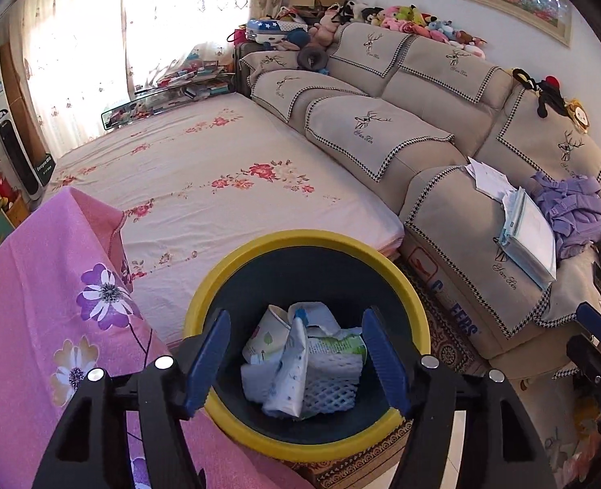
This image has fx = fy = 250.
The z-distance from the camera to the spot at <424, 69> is 108 centimeters.
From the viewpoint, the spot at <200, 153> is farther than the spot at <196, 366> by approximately 117 centimeters.
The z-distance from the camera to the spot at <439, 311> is 96 centimeters.
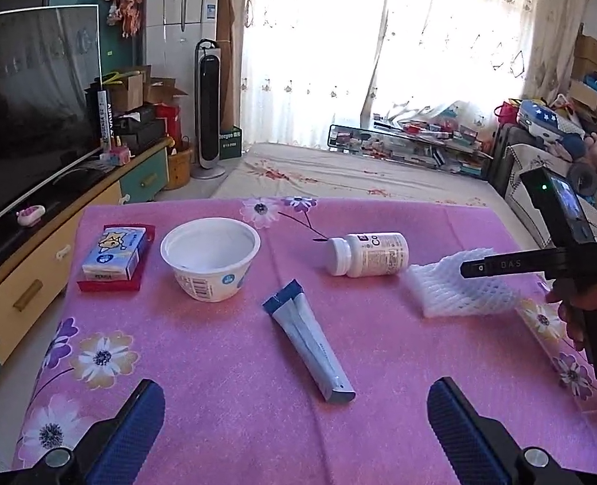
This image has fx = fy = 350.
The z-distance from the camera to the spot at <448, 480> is 19 centimeters.
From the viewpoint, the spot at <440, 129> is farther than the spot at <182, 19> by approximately 58 centimeters.
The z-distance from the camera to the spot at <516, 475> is 6 centimeters.
